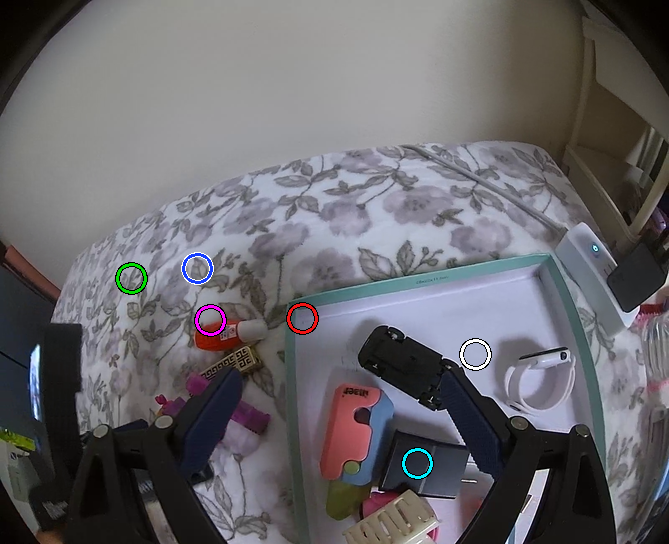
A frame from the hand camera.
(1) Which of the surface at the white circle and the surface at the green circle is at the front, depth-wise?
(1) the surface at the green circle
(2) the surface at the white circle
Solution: 2
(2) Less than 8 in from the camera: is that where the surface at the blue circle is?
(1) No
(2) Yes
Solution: 1
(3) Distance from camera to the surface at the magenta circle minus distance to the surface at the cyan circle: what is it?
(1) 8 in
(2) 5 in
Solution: 2
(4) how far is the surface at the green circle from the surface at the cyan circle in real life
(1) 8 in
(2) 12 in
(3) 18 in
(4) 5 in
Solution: 3
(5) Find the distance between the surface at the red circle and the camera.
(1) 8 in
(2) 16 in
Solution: 1
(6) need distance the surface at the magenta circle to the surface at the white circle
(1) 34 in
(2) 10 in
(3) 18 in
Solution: 2
